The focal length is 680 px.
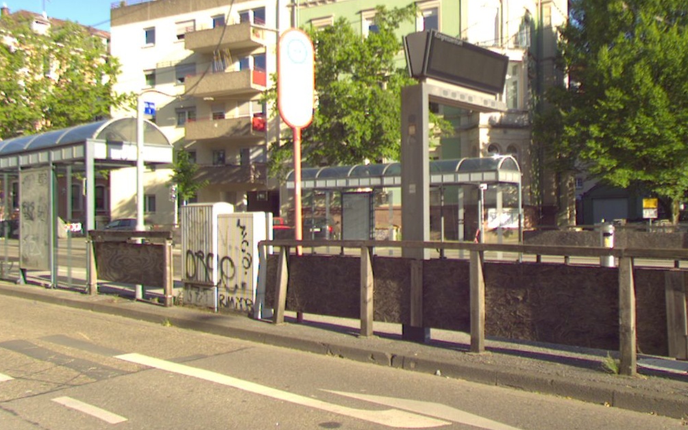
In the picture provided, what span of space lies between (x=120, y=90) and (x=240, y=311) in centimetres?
4243

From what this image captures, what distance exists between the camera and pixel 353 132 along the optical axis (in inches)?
1190

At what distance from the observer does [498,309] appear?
247 inches

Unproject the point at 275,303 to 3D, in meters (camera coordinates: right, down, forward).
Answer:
(-0.85, 1.08, 8.64)

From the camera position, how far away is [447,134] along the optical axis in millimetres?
35808

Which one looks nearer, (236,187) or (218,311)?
(218,311)

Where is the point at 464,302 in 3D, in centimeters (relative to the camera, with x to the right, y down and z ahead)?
(117, 83, 661)

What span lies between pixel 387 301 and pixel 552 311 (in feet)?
6.26

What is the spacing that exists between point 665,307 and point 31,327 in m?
7.76

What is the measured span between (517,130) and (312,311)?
28.4 m

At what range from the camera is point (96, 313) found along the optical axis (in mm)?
10329

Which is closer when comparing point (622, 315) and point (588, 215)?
point (622, 315)

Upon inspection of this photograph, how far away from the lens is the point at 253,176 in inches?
1597

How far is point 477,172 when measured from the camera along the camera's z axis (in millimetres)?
18684

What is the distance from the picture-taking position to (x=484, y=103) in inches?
311

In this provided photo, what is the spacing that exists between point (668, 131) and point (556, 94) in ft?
19.6

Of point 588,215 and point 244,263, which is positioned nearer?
point 244,263

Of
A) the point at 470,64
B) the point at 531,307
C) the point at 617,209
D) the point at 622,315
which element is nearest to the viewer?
the point at 622,315

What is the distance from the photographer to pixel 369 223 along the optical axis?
2264 centimetres

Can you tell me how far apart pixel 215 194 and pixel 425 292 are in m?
37.7

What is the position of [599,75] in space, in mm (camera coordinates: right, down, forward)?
(11301, -5988, 29707)

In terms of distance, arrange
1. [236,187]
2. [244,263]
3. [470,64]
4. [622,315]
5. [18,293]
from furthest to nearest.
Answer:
1. [236,187]
2. [18,293]
3. [244,263]
4. [470,64]
5. [622,315]

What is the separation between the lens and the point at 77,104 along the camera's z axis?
48.7 m
